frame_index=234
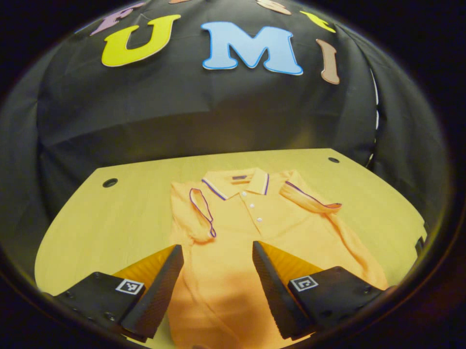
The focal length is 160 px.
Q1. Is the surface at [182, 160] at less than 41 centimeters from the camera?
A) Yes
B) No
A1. B)

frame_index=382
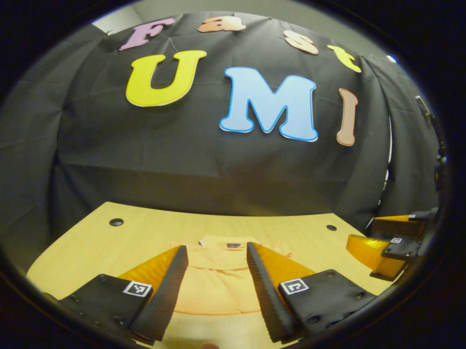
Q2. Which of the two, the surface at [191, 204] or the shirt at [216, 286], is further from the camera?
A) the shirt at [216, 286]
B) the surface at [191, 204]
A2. B)

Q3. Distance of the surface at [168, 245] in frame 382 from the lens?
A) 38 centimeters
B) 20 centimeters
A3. A)

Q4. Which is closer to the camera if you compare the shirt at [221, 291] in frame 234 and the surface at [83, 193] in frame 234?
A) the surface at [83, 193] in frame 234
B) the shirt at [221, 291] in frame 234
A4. B)

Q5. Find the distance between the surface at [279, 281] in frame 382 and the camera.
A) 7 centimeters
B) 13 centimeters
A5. A)

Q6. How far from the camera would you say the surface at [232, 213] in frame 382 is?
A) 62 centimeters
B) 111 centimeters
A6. A)

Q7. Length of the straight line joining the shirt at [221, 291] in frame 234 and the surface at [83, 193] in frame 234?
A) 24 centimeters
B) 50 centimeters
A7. B)

